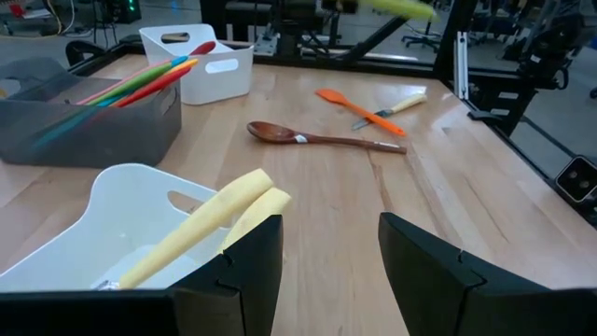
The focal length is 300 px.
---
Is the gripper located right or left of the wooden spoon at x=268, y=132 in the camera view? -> right
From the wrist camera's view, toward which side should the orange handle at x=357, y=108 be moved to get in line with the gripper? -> left
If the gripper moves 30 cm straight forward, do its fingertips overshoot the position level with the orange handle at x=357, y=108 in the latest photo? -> No.
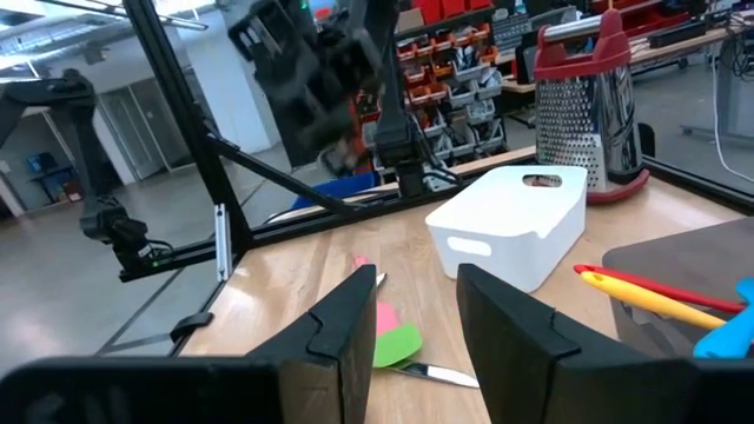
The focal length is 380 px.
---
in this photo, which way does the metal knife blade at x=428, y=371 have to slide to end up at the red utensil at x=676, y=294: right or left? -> right
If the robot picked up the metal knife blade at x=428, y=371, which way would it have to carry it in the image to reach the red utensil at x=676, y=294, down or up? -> up
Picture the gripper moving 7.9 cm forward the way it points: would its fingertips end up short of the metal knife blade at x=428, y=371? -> Yes.
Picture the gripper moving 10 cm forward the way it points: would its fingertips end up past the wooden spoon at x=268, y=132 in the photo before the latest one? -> No.
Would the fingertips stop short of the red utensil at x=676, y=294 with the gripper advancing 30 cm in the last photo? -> No.
